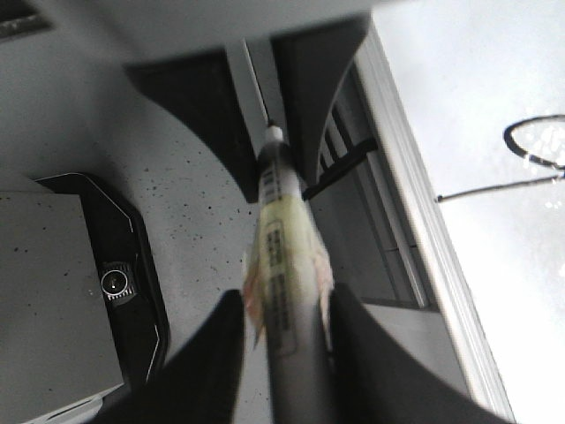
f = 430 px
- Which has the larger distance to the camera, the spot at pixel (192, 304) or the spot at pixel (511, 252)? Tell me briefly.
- The spot at pixel (192, 304) is the farther one.
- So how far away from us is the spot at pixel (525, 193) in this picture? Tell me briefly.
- Close to 0.242 meters.
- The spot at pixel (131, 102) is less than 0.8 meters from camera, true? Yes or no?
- No
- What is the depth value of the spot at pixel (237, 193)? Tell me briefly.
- That's 1.108 meters.
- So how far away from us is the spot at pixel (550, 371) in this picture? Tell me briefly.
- Approximately 0.242 meters.
